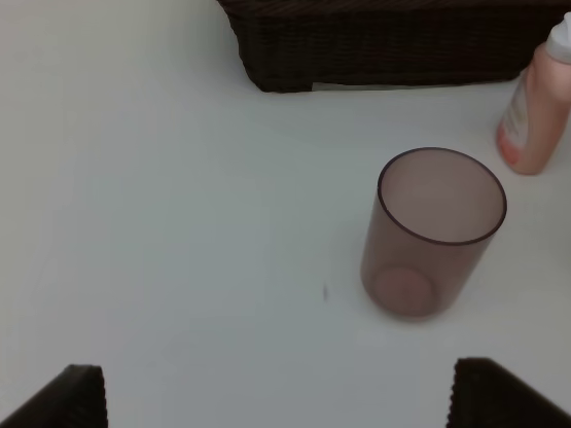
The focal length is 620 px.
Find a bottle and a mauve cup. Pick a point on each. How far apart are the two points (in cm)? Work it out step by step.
Bottle: at (550, 84), depth: about 41.9 cm
Mauve cup: at (438, 213), depth: about 37.7 cm
Offset in the image plane: about 12.2 cm
Depth offset = 41.9 - 37.7 = 4.2 cm
Straight-line distance = sqrt(offset in the image plane^2 + depth offset^2) = sqrt(12.2^2 + 4.2^2) = 12.9 cm
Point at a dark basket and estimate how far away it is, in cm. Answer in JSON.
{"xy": [307, 31], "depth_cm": 46.7}
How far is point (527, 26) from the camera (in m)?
0.479
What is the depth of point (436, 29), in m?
0.475
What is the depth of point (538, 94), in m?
0.429
